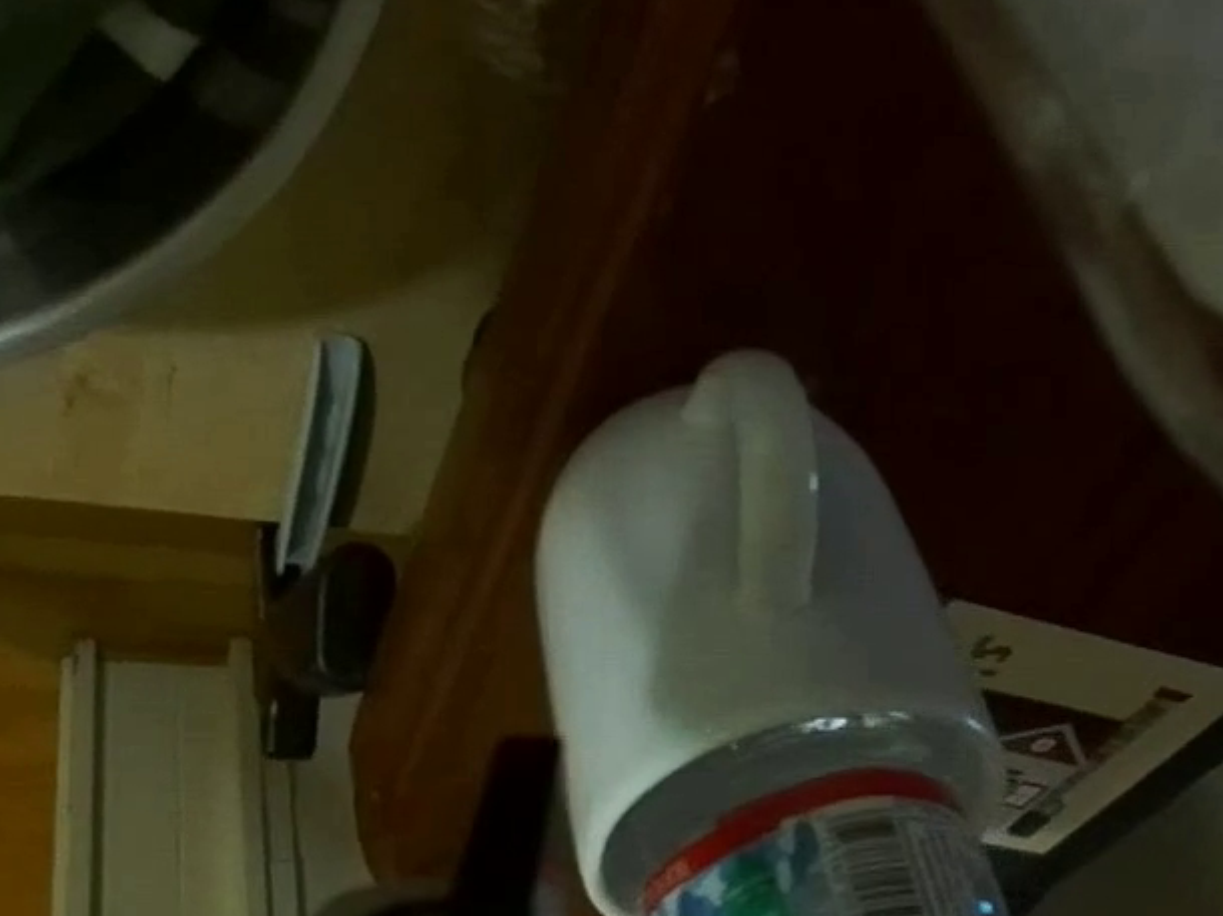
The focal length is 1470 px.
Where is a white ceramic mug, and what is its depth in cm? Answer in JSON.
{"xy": [740, 610], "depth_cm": 25.8}
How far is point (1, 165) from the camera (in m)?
0.292
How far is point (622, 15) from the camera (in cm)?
27.6
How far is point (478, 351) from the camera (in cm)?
34.7
